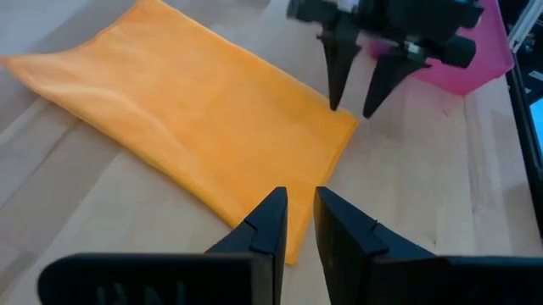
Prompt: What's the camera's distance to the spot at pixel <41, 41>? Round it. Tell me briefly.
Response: The spot at pixel <41, 41> sits about 29 cm away.

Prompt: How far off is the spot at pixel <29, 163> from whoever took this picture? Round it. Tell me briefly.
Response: 23 cm or so.

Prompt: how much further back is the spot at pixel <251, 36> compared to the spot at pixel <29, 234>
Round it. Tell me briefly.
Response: Depth difference is 17 cm.

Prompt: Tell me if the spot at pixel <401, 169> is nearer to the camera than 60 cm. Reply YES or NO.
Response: YES

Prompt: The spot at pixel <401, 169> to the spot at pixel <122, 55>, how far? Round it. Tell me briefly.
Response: Close to 35 cm.

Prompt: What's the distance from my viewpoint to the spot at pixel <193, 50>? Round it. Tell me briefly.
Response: 34 cm, roughly.

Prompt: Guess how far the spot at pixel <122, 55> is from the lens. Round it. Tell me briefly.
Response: Close to 31 cm.

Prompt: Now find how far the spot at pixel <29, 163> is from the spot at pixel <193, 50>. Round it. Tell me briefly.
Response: They're about 20 cm apart.

